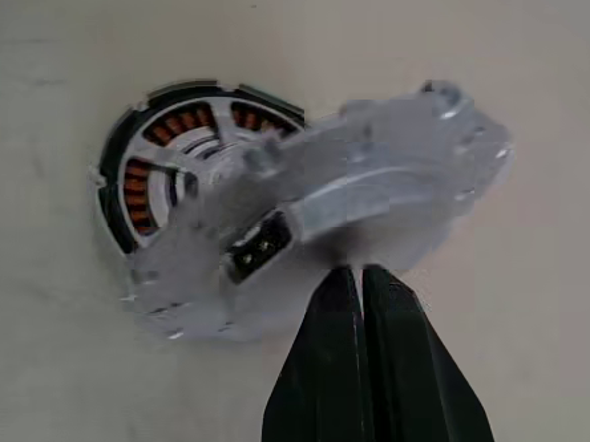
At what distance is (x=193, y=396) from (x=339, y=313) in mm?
94

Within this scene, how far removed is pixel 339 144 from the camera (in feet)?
0.285

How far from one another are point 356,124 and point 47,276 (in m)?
0.126

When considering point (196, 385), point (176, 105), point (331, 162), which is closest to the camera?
point (331, 162)

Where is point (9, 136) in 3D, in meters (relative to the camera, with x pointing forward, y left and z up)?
(0.192, 0.105, 0.031)

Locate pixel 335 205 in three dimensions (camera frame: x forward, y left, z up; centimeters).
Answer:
(8.7, -0.7, 0.3)

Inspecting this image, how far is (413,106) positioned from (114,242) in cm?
12.3

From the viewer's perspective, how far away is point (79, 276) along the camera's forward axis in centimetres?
17.0

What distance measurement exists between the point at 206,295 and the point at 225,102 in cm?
10.9

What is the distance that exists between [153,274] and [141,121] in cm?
9.1

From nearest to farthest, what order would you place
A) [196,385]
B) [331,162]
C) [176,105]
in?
[331,162]
[196,385]
[176,105]

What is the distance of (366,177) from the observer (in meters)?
0.089

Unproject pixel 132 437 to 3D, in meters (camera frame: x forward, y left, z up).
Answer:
(0.154, 0.047, -0.063)

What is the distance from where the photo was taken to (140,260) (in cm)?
11.3

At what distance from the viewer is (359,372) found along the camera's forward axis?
0.071 metres

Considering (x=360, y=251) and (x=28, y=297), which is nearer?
(x=360, y=251)

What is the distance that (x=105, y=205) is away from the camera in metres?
0.174

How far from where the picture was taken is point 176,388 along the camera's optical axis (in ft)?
0.521

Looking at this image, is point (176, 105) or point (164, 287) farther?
point (176, 105)

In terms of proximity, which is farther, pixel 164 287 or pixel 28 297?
pixel 28 297

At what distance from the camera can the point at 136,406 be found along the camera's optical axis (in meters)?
0.156

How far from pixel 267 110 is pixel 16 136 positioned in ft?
0.307

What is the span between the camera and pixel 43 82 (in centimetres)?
20.6
